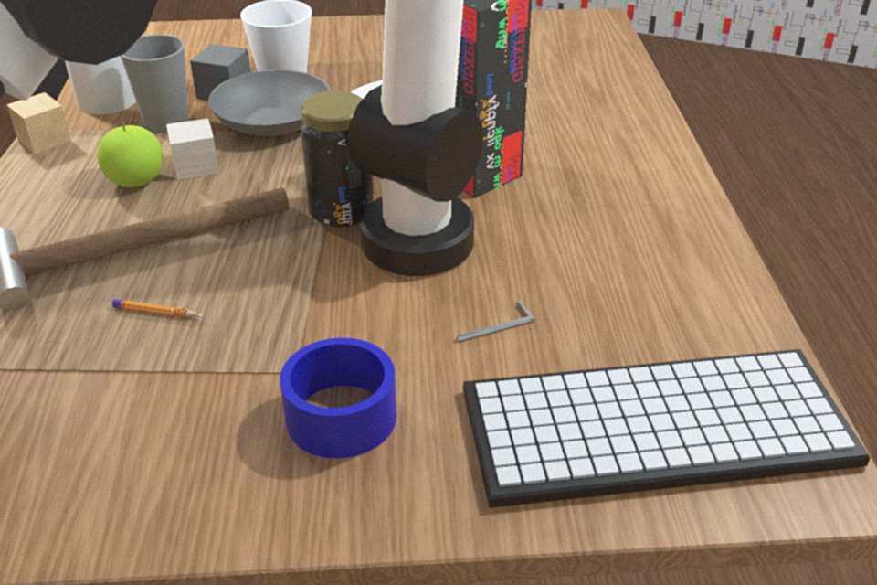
Question: Depth reading at the cup at x=279, y=39?
(A) 639 mm (B) 1262 mm
Answer: B

Question: What's the camera depth reading for the jar at x=332, y=160?
(A) 1965 mm (B) 2776 mm (C) 985 mm (D) 1391 mm
Answer: C

Question: camera to pixel x=741, y=415 distance pls
(A) 800 mm (B) 1504 mm
Answer: A

Question: What's nearer the camera in this picture, pixel x=833, y=375 or the hammer at x=122, y=240?
(A) pixel x=833, y=375 (B) the hammer at x=122, y=240
Answer: B

